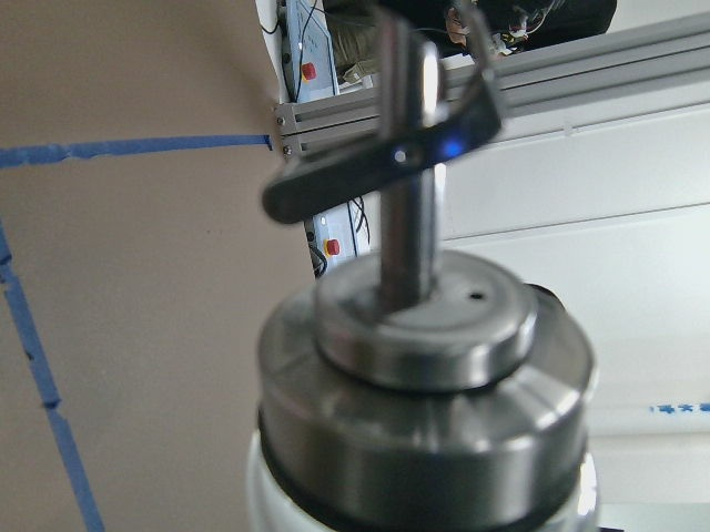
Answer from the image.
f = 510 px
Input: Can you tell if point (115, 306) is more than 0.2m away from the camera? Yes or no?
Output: Yes
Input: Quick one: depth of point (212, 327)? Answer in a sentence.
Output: The range from the camera to point (212, 327) is 0.415m.
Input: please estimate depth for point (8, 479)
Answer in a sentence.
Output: In this image, the depth of point (8, 479) is roughly 0.236m.
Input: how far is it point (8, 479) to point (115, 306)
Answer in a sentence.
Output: The distance separating point (8, 479) and point (115, 306) is roughly 0.109m.
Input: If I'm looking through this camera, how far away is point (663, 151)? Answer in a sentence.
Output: The camera depth at point (663, 151) is 2.156m.
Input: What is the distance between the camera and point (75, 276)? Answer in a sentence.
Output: The distance between the camera and point (75, 276) comes out to 0.289m.
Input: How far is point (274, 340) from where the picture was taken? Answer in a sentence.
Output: From the look of it, point (274, 340) is 0.152m from the camera.
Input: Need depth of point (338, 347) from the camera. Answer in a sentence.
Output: Looking through the camera, point (338, 347) is about 0.134m away.
